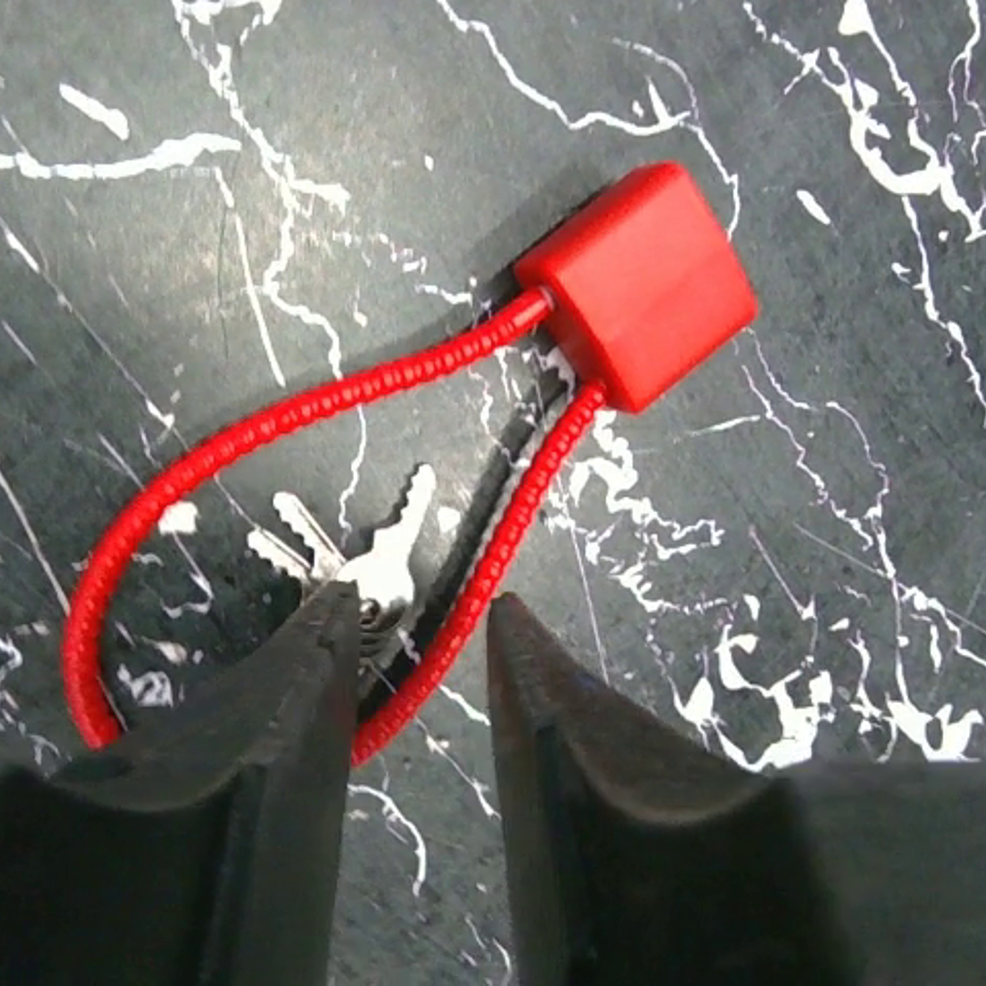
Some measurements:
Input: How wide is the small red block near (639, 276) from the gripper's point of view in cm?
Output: 3.3 centimeters.
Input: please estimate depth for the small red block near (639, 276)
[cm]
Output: 15.1 centimeters.
